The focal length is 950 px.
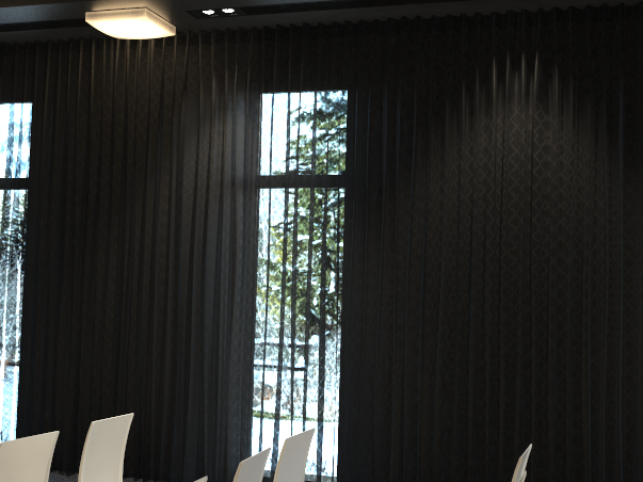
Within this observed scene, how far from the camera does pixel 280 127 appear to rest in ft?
23.0

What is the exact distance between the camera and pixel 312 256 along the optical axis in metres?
6.83

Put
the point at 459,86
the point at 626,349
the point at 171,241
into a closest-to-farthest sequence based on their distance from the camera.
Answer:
1. the point at 626,349
2. the point at 459,86
3. the point at 171,241

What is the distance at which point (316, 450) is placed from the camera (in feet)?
22.5

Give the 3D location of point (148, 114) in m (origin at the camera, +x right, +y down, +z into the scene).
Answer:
(-1.34, -0.98, 7.28)

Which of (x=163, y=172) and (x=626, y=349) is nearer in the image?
(x=626, y=349)

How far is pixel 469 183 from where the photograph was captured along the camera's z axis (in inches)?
262

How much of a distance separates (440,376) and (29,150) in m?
3.75

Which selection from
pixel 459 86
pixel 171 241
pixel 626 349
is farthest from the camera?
pixel 171 241

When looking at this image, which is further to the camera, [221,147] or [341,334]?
[221,147]

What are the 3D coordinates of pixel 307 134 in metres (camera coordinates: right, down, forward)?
(-0.10, -0.78, 6.97)

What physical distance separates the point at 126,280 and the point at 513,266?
9.54 feet

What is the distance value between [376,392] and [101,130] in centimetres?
298

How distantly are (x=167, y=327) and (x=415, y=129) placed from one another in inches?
93.5

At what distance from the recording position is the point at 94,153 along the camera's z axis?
7.45 m

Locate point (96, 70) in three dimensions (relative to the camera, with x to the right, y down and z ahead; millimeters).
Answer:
(-1795, -1357, 7485)

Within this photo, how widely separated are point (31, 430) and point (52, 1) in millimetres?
3326

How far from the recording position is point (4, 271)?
759cm

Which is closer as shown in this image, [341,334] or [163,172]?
[341,334]

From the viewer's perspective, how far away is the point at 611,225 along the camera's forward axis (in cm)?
638

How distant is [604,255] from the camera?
625cm

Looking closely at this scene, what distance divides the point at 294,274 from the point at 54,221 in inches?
82.5

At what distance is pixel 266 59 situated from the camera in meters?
7.06
